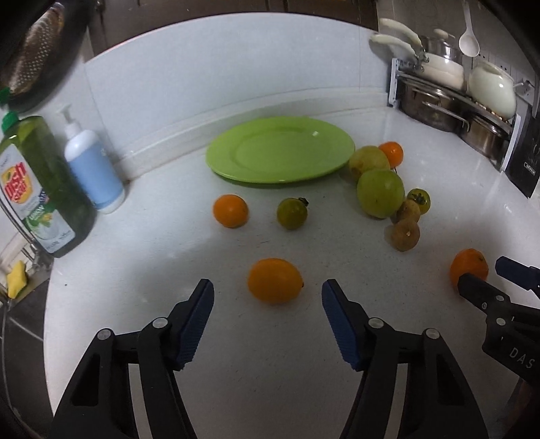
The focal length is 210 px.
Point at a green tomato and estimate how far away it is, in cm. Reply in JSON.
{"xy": [292, 213], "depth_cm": 18.1}
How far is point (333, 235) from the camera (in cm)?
18.5
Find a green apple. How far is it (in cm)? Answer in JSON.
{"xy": [380, 192], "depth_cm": 16.4}
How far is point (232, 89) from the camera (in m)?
0.313
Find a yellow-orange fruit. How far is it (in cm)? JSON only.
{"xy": [275, 280], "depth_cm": 13.1}
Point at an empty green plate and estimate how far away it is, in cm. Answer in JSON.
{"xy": [280, 149], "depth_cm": 29.6}
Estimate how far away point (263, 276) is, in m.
0.133
